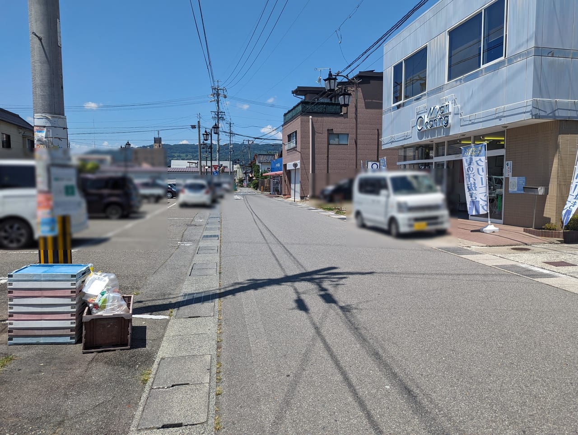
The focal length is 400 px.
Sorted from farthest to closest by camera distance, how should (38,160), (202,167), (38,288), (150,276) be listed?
(150,276), (38,288), (202,167), (38,160)

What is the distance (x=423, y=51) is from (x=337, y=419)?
7727 millimetres

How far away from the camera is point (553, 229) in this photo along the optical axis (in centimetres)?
2077

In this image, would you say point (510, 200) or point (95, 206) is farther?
point (510, 200)

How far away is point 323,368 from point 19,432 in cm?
741

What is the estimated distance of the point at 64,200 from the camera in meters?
1.43

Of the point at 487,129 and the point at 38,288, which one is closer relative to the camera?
the point at 38,288

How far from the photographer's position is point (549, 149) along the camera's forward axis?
20109mm

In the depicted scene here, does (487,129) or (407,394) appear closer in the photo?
(407,394)

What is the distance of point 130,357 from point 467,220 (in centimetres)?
1900

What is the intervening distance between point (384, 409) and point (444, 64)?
7.46 metres

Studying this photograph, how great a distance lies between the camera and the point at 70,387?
10758 millimetres

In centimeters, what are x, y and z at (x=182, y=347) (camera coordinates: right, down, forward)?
(-330, 403, 1235)

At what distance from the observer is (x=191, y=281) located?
18859 mm

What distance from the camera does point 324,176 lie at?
5.88 ft

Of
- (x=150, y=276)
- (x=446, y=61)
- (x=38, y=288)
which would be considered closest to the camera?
(x=446, y=61)

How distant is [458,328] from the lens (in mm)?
12656

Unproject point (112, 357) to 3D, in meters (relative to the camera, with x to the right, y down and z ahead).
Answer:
(-5.50, 4.36, 12.40)

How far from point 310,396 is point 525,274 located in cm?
1202

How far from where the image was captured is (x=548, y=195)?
67.5ft

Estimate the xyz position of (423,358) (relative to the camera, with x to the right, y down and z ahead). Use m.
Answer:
(3.75, 3.93, 11.11)

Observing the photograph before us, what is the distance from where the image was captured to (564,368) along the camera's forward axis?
10.1m

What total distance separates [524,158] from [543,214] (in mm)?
3187
